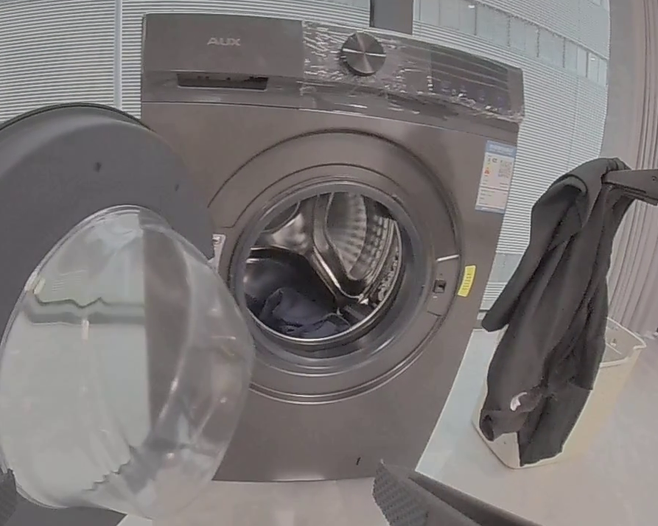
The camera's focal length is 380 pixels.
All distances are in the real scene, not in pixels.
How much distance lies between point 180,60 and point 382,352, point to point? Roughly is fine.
It's about 22 inches.
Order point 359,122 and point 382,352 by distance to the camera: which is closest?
Point 359,122 is the nearer one.
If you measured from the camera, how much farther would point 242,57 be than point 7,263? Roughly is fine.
Around 11 inches, I think.
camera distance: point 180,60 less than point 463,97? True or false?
true
